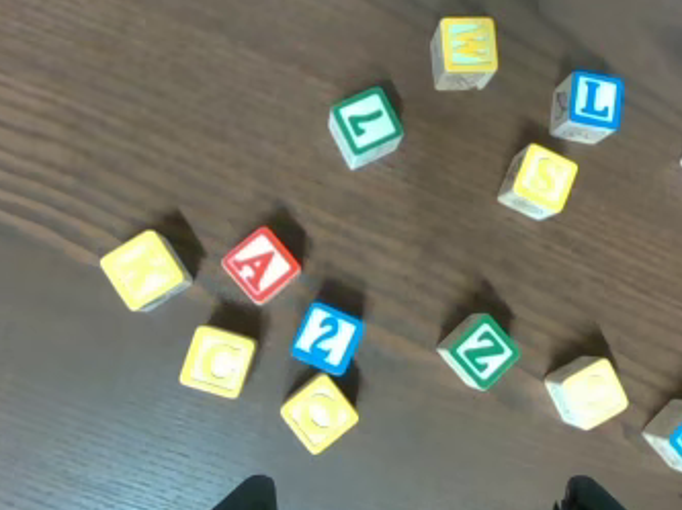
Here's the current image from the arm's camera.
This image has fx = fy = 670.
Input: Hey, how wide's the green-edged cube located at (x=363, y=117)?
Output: Around 1.4 inches, I'd say.
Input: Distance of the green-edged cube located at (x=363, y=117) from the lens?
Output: The green-edged cube located at (x=363, y=117) sits about 13.8 inches away.
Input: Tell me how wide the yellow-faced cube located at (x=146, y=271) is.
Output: Around 1.2 inches, I'd say.
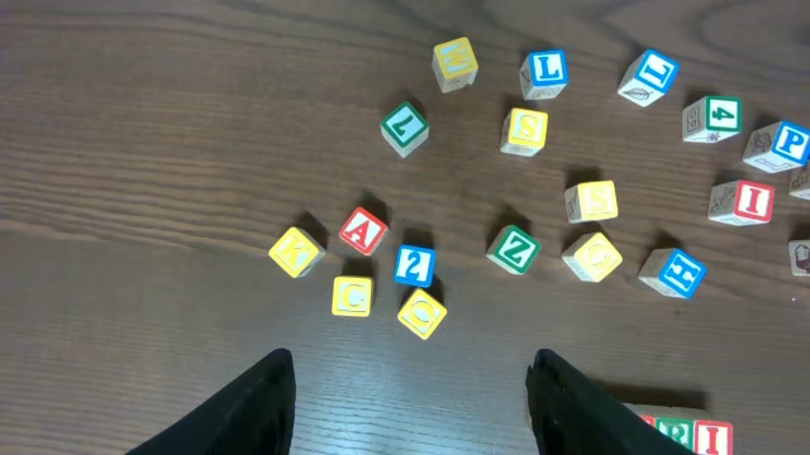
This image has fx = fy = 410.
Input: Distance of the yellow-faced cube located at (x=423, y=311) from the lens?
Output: The yellow-faced cube located at (x=423, y=311) sits about 12.7 inches away.
